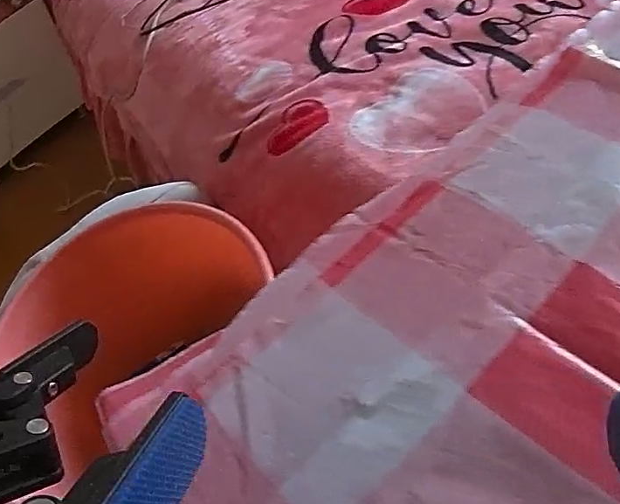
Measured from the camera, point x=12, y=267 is 121 cm away.
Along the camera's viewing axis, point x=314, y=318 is 17 cm out.
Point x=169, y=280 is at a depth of 37 cm.
